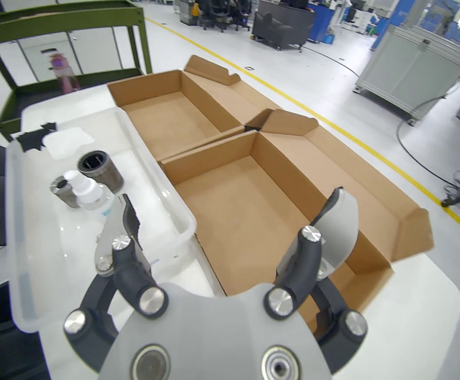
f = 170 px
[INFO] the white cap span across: 0.025m.
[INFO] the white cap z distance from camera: 0.203m.
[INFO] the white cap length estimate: 0.048m.
